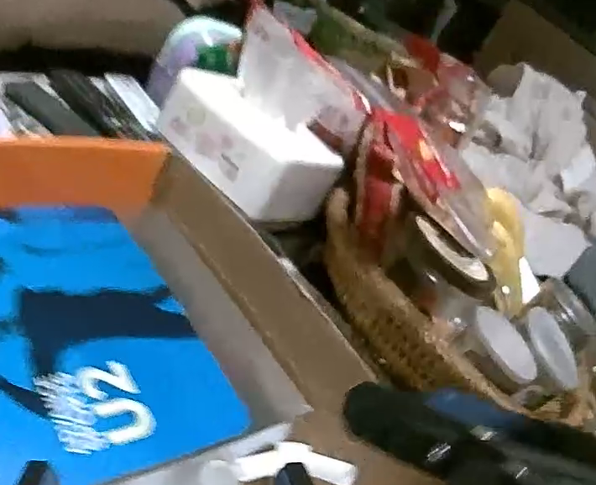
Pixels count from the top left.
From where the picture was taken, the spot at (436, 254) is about forty-one centimetres away.
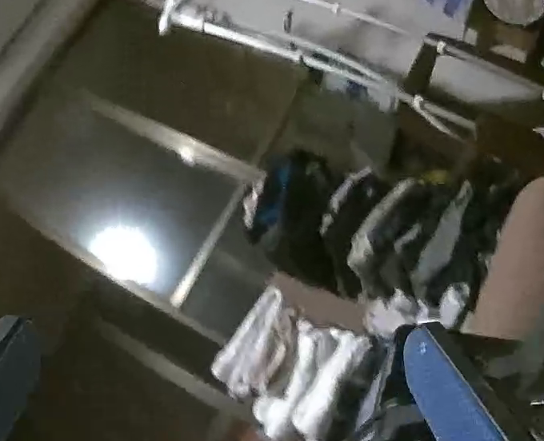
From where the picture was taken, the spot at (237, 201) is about one hundred eighty-nine centimetres away.
